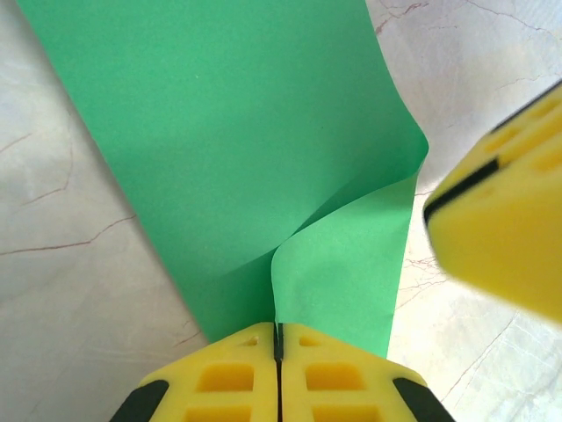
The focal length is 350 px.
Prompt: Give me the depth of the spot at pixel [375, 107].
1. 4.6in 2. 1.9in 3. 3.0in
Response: 1

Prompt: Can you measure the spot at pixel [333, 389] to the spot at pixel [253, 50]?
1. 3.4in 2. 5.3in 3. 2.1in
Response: 1

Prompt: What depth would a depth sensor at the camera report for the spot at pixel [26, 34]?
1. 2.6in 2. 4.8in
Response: 1

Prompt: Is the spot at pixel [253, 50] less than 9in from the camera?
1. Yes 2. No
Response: 1

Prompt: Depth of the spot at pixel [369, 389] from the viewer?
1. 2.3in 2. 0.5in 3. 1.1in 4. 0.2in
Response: 1

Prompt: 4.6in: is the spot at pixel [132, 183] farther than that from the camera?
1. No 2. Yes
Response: 1

